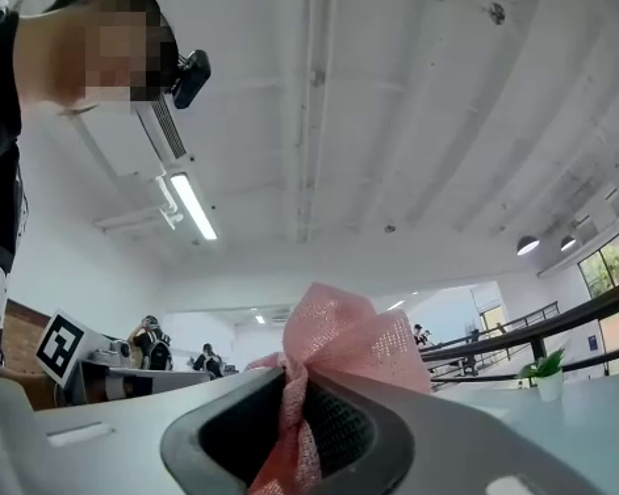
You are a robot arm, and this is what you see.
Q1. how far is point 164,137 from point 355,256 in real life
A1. ~3.73 meters

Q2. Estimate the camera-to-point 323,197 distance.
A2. ~3.53 meters

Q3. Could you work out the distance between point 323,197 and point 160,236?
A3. ~3.12 meters

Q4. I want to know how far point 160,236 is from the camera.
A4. ~3.13 meters

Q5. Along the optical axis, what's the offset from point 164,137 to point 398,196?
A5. ~2.39 meters

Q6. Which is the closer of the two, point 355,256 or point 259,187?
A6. point 259,187

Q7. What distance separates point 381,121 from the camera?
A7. ~2.50 meters

